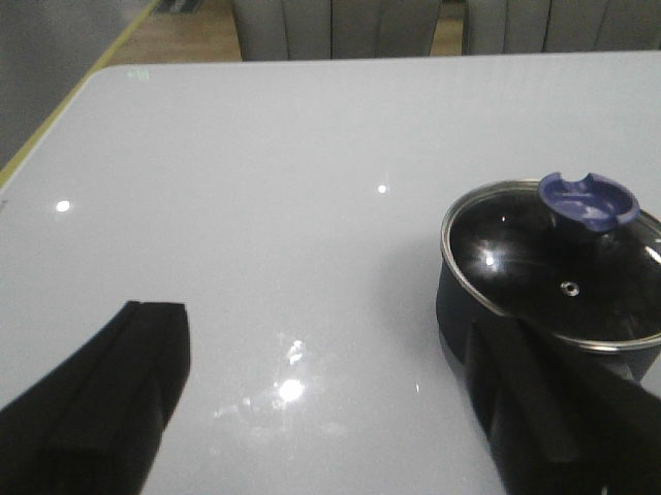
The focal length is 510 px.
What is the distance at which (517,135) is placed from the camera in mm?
652

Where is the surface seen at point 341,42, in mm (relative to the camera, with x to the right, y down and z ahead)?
(25, -456, 1274)

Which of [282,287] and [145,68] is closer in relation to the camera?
[282,287]

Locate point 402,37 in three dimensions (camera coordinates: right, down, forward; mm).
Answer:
(167, -441, 1199)

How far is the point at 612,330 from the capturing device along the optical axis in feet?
1.007

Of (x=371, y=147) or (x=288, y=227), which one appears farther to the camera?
(x=371, y=147)

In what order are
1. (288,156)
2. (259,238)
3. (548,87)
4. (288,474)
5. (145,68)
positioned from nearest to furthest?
1. (288,474)
2. (259,238)
3. (288,156)
4. (548,87)
5. (145,68)

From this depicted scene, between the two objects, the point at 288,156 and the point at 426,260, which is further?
the point at 288,156

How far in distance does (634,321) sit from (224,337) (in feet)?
0.964

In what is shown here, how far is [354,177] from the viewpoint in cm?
58.4

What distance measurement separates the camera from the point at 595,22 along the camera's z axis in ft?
3.963

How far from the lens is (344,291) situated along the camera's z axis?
0.451 metres

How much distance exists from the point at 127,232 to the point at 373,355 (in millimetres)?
284

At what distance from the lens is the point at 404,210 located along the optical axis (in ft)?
1.759

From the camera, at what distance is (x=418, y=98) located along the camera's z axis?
0.736 m

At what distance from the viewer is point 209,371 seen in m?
0.391

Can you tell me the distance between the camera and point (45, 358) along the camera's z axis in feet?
1.325

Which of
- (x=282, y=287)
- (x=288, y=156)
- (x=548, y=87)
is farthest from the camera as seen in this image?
(x=548, y=87)

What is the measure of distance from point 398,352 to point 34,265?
34.9 centimetres

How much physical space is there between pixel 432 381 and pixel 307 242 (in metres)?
0.184

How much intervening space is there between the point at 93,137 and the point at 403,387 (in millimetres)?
512

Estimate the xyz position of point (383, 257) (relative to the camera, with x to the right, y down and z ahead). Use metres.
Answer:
(0.050, 0.031, 0.482)
